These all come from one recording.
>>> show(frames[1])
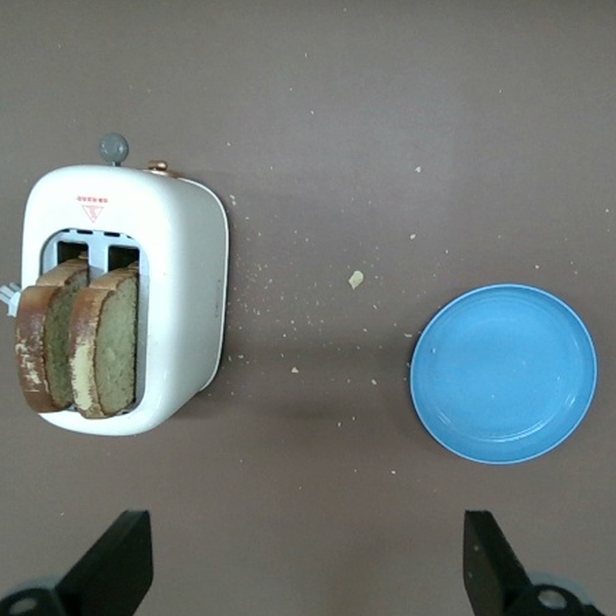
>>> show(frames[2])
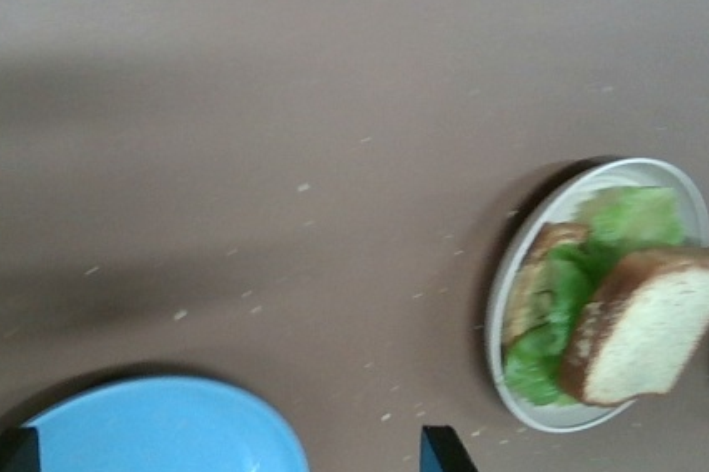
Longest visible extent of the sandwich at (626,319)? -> The object referred to as the sandwich at (626,319) is roughly 0.167 meters long.
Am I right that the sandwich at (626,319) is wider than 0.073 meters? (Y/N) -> Y
